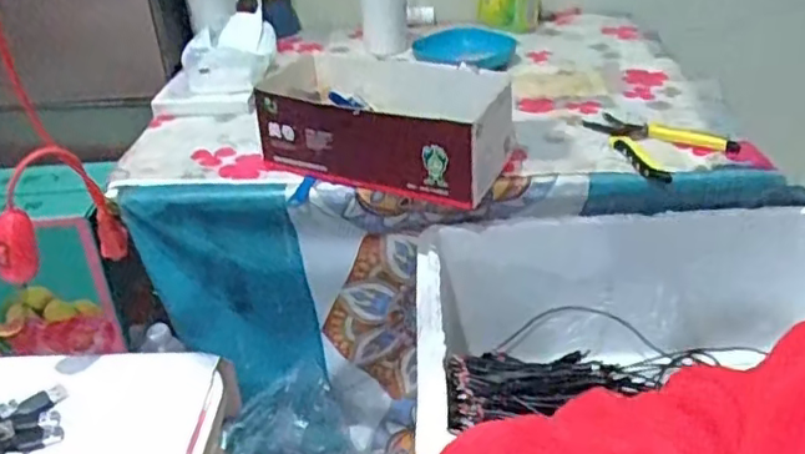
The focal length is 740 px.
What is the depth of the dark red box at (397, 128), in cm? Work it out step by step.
Endpoints: (255, 108), (513, 143)
Physical span ≈ 27.8 cm
Apparent span = √((513 - 255)² + (143 - 108)²) = 260 px
Distance = focal length × physical span / apparent span = 740 × 27.8 / 260 = 79.1 cm
